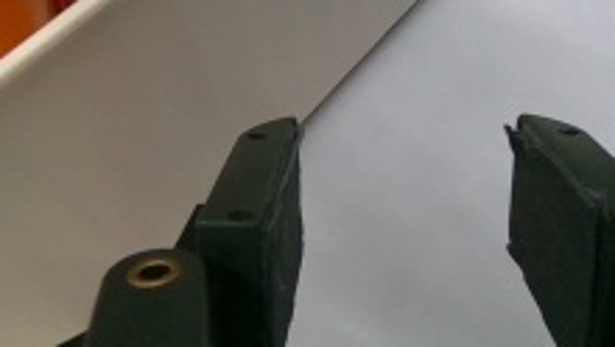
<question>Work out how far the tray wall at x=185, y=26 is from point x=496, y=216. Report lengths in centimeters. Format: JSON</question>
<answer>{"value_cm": 9.9}</answer>
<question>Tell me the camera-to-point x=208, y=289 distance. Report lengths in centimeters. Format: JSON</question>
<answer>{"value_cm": 7.2}</answer>
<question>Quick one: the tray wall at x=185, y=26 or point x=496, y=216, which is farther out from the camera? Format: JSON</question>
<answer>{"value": "point x=496, y=216"}</answer>
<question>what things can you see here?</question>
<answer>a dark two-fingered gripper, a pale wall, a plain whitish surface and a bit of orange-red in the corner.</answer>
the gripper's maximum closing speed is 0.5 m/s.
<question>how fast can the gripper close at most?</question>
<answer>it can close at up to 0.5 m/s.</answer>
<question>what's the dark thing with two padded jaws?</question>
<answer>a robot gripper</answer>
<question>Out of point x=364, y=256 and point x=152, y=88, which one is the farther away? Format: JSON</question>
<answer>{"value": "point x=364, y=256"}</answer>
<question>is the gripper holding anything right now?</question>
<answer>no, there's nothing between its fingers.</answer>
